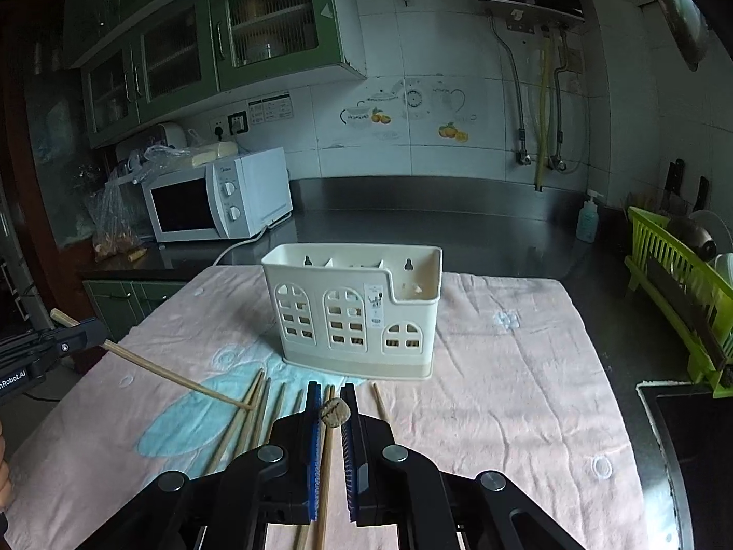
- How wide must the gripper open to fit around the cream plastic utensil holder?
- about 0.183 meters
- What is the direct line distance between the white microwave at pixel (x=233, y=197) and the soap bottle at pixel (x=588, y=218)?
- about 1.052 meters
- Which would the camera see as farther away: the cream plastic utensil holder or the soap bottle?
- the soap bottle
